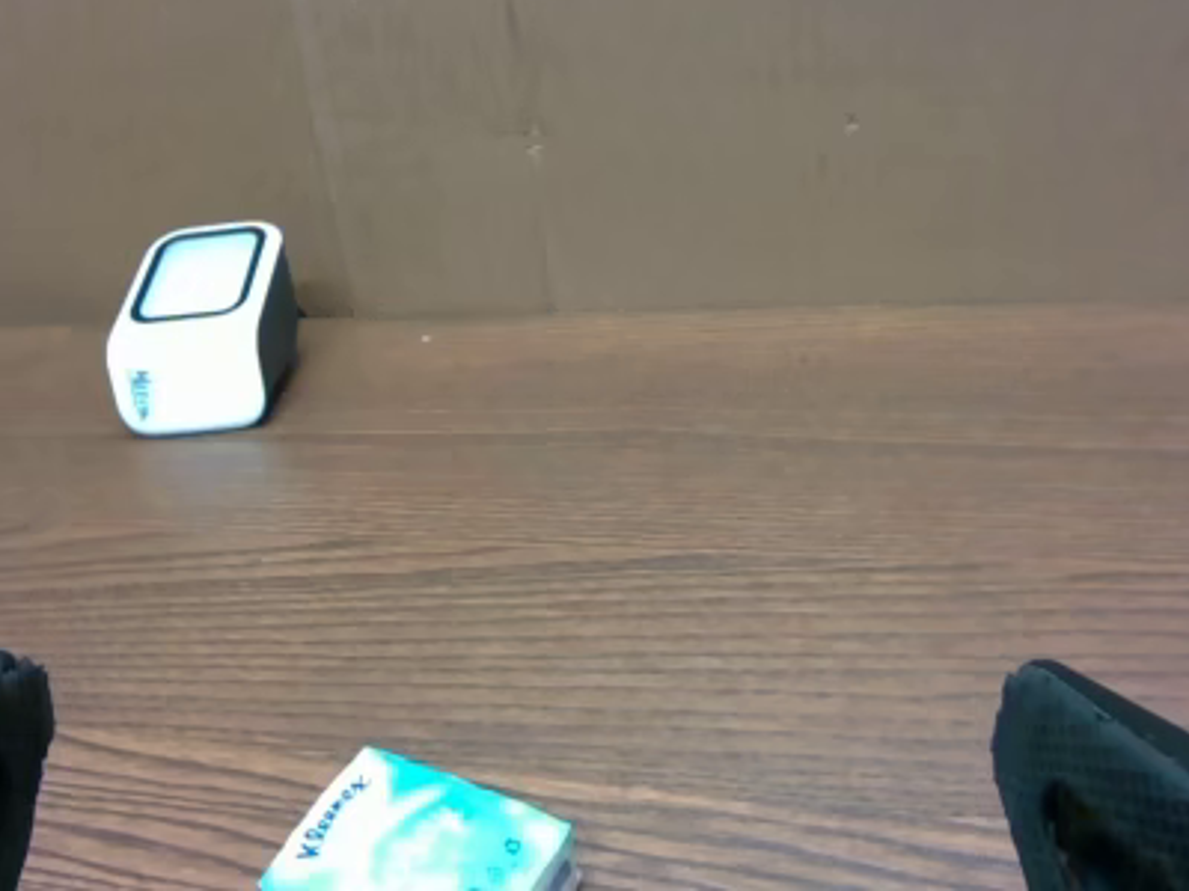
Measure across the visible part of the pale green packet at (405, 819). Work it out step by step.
Actual span ≈ 7.5 cm
Edge pixels: (304, 819), (563, 819)
Span in pixels = 563 - 304 = 259 px
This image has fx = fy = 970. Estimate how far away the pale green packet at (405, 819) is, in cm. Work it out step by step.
Depth = focal length · actual span / span in pixels = 970 · 7.5 / 259 = 28.1 cm
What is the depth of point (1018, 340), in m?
0.54
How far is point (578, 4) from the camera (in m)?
0.56
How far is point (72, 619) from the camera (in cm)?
41.8
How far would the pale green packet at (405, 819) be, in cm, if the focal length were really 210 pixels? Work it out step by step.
Depth = focal length · actual span / span in pixels = 210 · 7.5 / 259 = 6.1 cm
